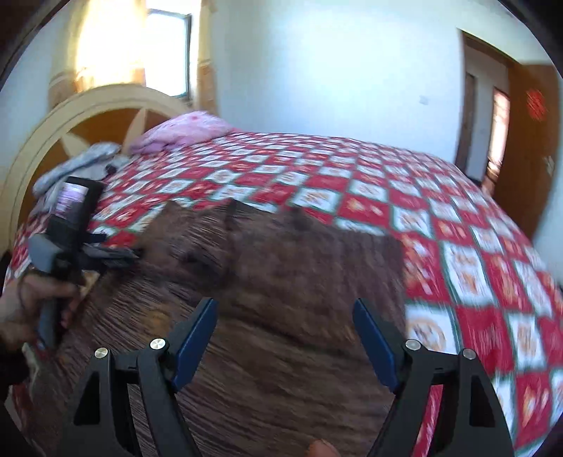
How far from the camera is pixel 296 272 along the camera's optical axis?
22.4cm

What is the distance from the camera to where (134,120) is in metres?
1.02

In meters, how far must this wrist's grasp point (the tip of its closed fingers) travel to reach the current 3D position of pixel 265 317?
0.07

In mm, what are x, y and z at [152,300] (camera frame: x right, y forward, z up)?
(-144, 199, -65)

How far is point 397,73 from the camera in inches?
54.11

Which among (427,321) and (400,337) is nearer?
(400,337)

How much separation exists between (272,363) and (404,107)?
90.31 inches

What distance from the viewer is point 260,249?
256 millimetres

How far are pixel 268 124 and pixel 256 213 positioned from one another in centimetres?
209.5

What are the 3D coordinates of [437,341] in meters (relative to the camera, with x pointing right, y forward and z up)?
(0.151, 0.156, -0.098)

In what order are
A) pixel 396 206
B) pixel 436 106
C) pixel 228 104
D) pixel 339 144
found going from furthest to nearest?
pixel 228 104 → pixel 436 106 → pixel 339 144 → pixel 396 206

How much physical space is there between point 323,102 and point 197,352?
89.13 inches

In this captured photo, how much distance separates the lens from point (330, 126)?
1898 millimetres

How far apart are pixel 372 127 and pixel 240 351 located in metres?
2.21

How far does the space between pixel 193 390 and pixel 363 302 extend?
0.14 metres

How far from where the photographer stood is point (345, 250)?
0.830ft

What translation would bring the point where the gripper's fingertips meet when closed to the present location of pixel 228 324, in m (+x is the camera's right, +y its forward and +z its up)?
(-0.050, 0.049, -0.037)

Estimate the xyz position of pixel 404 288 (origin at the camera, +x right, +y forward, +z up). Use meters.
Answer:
(0.132, 0.206, -0.051)

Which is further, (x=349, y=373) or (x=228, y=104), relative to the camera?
(x=228, y=104)

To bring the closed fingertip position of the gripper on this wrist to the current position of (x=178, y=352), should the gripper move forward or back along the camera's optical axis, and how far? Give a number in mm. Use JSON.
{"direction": "back", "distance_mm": 65}

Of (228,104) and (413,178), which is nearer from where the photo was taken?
(413,178)

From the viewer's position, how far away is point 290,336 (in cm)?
17.0

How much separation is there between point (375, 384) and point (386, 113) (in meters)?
2.23

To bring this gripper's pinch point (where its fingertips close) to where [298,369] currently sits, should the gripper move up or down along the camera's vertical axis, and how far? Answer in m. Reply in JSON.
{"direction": "down", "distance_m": 0.063}

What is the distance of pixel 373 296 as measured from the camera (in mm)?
198

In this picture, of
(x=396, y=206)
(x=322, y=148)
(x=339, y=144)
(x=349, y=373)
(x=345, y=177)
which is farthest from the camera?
(x=339, y=144)

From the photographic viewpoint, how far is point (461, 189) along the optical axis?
0.52 m
